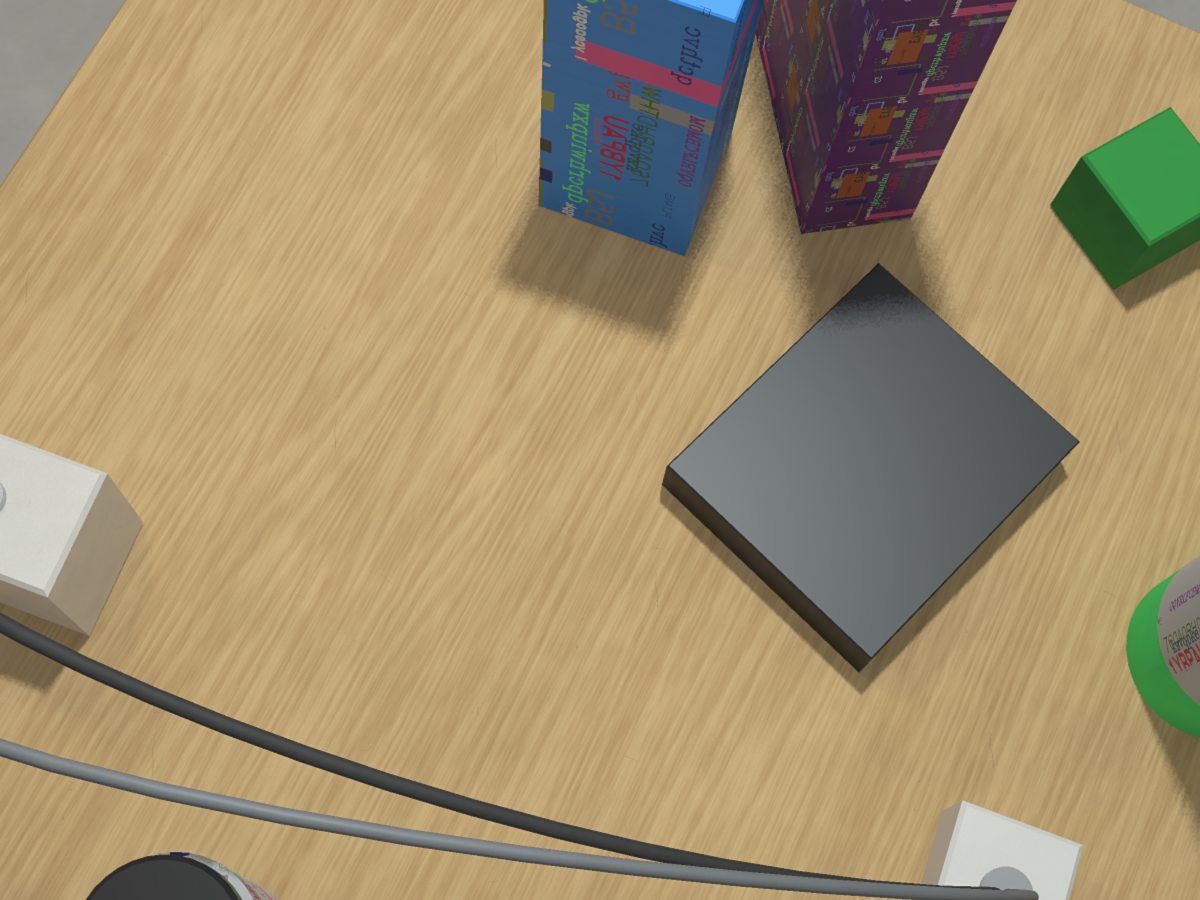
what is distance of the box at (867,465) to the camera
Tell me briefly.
Its depth is about 0.757 m.
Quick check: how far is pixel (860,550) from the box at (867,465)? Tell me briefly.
Just about 0.039 m.
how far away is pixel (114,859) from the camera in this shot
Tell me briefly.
Roughly 0.718 m.
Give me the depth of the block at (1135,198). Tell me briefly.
Around 0.779 m.
